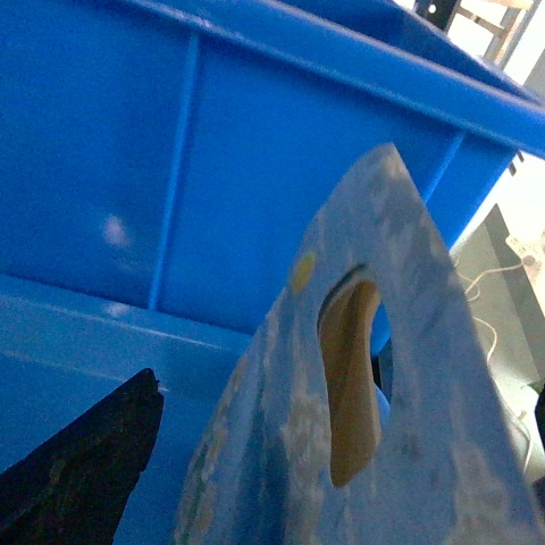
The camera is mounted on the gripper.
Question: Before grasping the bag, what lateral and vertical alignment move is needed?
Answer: Left 1.2 cm and down 1.7 cm

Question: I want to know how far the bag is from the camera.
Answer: 10.2 cm

